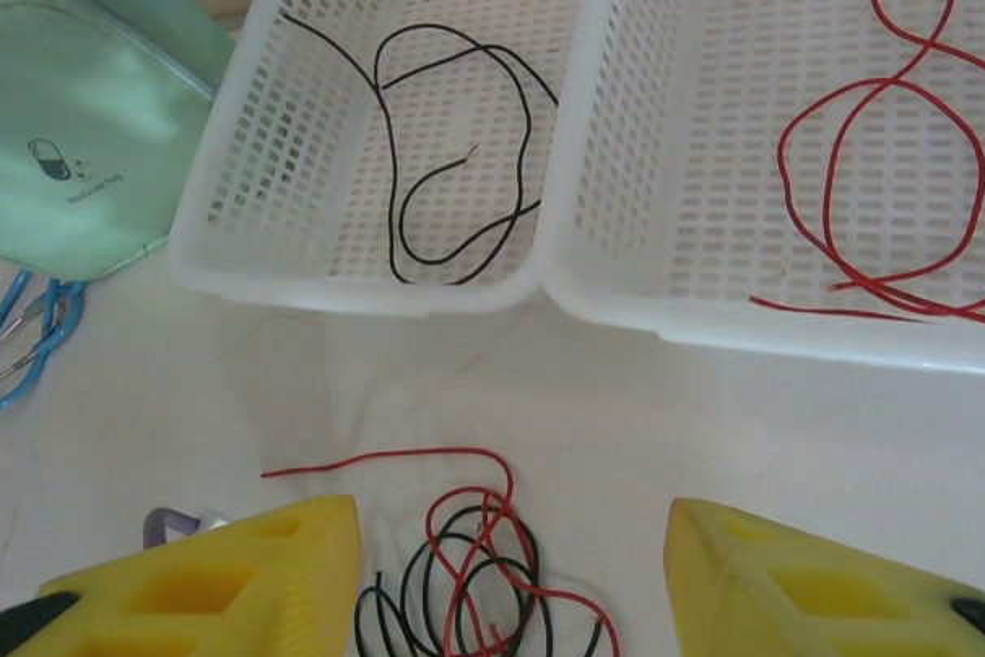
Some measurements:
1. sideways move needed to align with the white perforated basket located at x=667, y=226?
93 mm to the right.
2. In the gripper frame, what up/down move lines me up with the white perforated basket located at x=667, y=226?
60 mm down.
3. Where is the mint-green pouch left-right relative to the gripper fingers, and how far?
253 mm to the left.
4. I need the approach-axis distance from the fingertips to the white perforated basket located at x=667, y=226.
290 mm.
